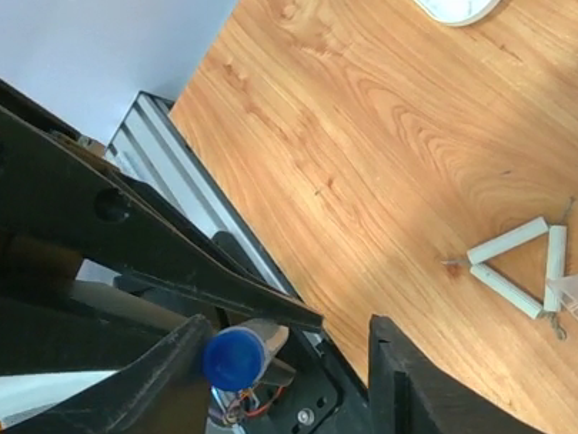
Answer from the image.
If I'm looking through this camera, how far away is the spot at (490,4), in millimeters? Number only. 427
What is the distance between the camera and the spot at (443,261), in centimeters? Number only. 43.8
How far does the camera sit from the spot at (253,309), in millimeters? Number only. 172
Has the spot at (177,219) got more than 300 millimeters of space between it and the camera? no
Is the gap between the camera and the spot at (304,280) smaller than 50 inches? yes
